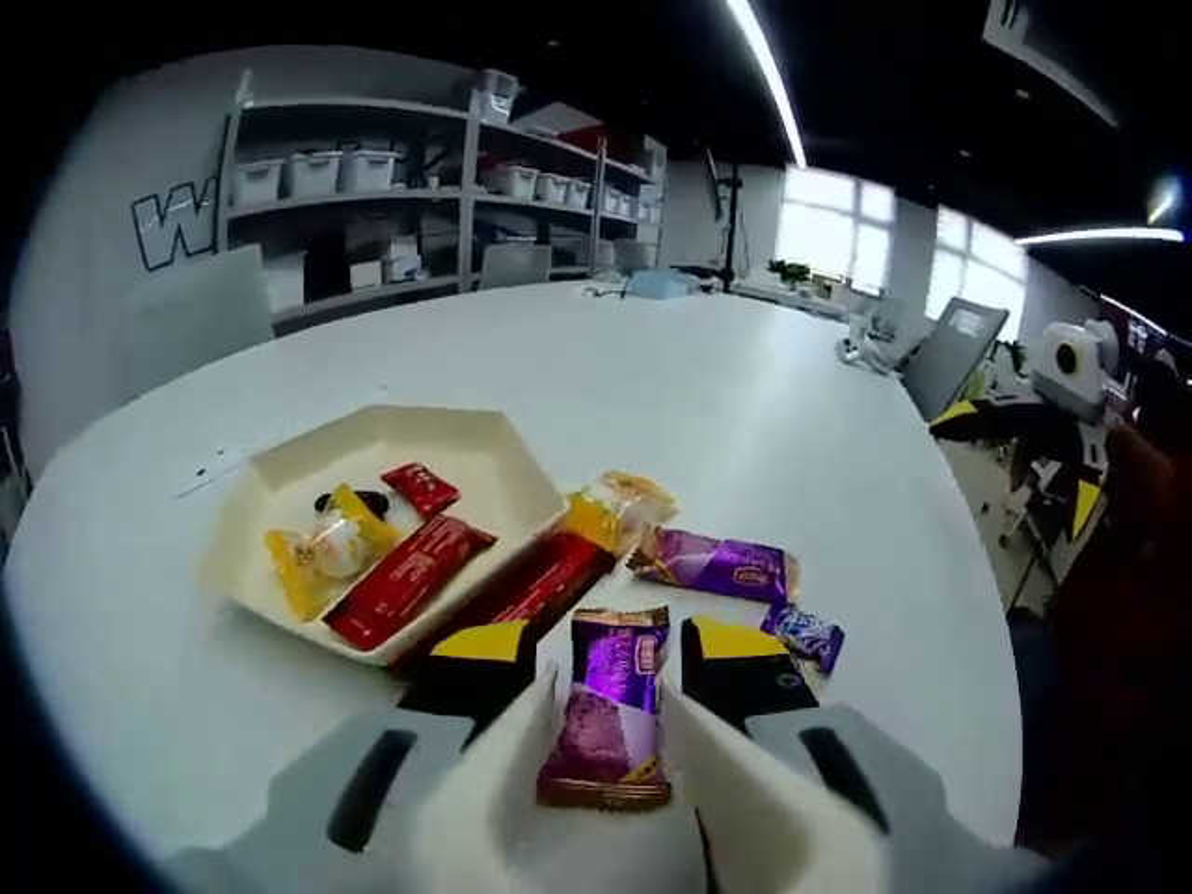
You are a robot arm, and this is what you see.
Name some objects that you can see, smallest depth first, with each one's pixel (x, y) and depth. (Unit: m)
red snack package: [390, 596], 0.138 m
yellow candy package: [347, 539], 0.155 m
black oval object: [377, 501], 0.193 m
yellow candy package: [615, 511], 0.205 m
red snack package: [429, 494], 0.207 m
octagonal cream tray: [507, 494], 0.227 m
white storage bin: [362, 170], 1.325 m
white storage bin: [505, 179], 2.184 m
gray office chair: [520, 263], 2.278 m
white storage bin: [550, 187], 2.427 m
white storage bin: [578, 190], 2.739 m
green potted plant: [792, 274], 3.109 m

